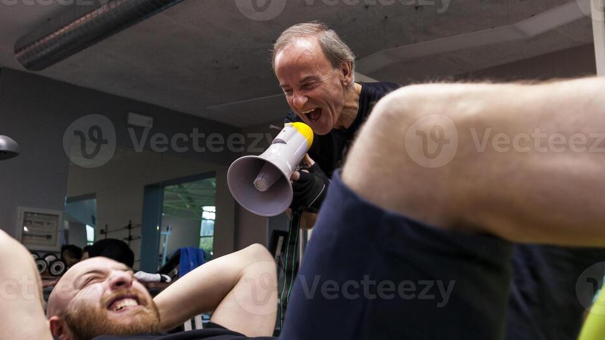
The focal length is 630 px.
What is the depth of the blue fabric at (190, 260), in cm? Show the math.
Edges: (181, 247), (181, 277)
Actual size ≈ 27.6 cm
Size in the image = 277 - 247 = 30 px
Distance = focal length × actual size / size in the image = 630 × 27.6 / 30 = 579.6 cm
